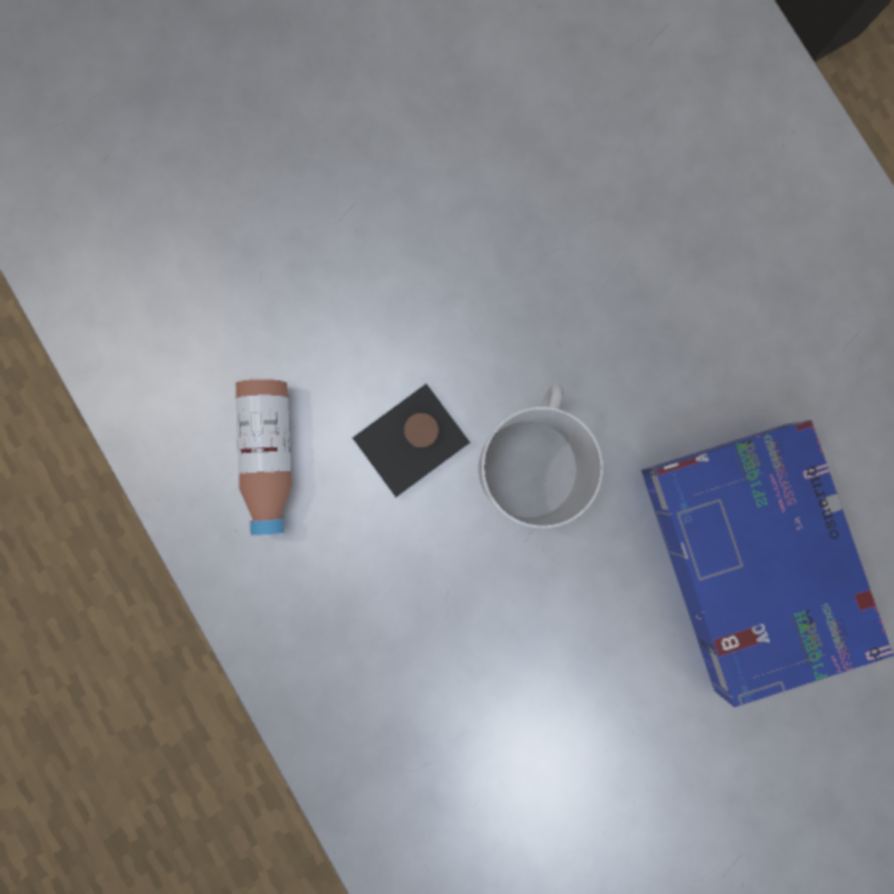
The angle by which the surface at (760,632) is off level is 0°.
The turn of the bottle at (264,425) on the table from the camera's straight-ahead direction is 3°.
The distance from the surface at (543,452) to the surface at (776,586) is 24 centimetres.
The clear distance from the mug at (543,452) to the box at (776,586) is 6 centimetres.
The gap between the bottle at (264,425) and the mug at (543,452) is 18 centimetres.
